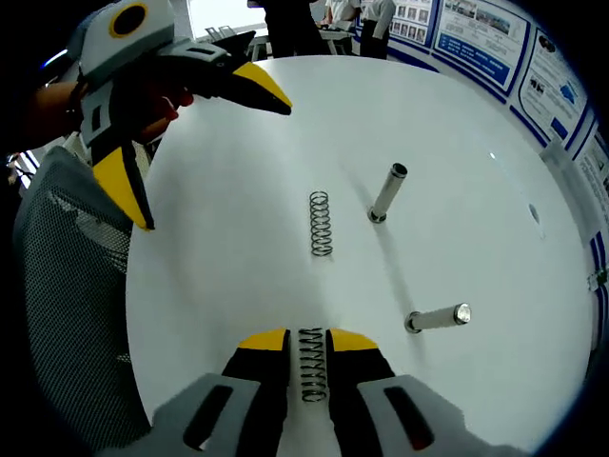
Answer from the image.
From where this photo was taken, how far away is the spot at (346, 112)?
About 0.245 meters.
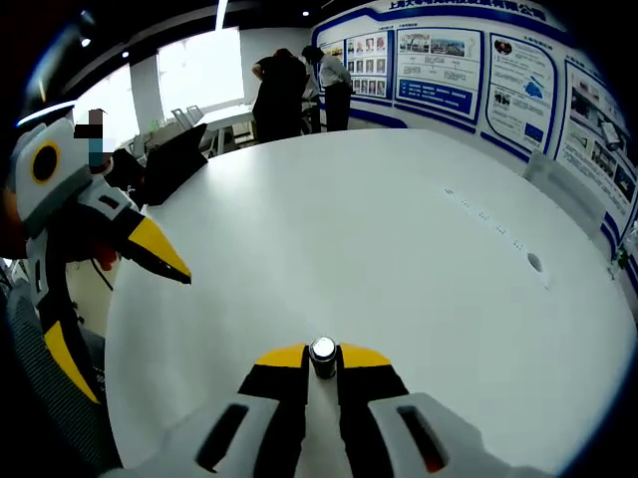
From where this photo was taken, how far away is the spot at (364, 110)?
About 2.761 meters.
